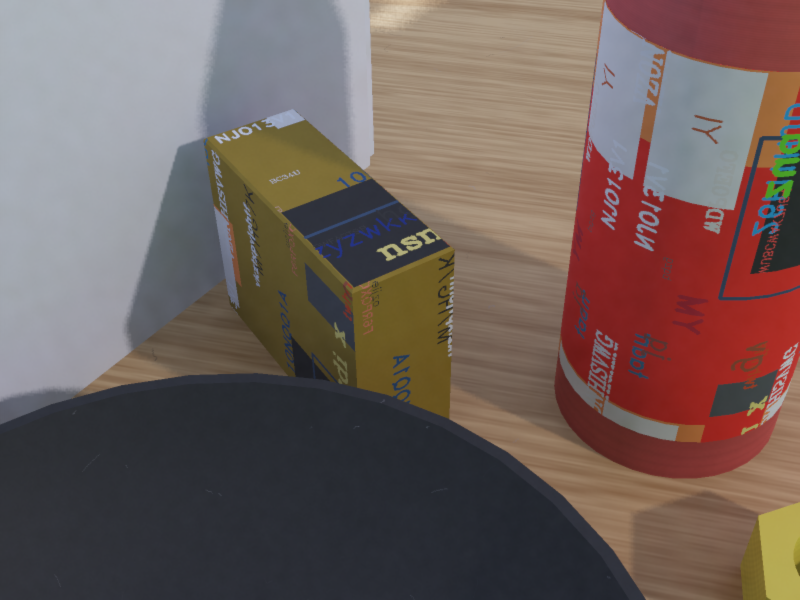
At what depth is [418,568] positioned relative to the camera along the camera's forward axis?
23.1cm

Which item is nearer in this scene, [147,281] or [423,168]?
[147,281]

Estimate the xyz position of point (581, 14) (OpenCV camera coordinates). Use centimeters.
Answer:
(8.8, -13.8, 48.6)

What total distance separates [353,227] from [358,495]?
0.217 ft

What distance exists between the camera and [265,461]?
9.59 inches

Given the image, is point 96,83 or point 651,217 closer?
point 651,217

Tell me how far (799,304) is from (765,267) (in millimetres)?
21

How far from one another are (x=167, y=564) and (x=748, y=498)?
0.151 m

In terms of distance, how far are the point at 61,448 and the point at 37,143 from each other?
0.251ft

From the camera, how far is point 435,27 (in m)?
0.477

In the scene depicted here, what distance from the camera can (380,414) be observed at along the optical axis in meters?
0.236

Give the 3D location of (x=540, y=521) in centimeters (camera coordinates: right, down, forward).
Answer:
(3.0, 4.7, 21.5)

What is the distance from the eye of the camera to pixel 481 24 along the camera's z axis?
479mm

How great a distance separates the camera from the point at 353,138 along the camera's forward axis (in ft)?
1.222

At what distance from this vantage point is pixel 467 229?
35.8 centimetres

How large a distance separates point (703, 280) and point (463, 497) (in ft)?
0.240

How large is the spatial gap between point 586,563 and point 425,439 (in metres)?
0.047

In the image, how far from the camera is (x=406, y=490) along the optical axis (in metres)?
0.235

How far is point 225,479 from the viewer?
0.244 metres

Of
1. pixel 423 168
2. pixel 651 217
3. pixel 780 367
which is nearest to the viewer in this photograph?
pixel 651 217

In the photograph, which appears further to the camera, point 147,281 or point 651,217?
point 147,281

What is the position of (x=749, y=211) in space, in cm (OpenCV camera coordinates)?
(7.4, -1.9, 21.4)

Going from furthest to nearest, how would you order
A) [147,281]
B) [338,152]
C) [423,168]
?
1. [423,168]
2. [147,281]
3. [338,152]
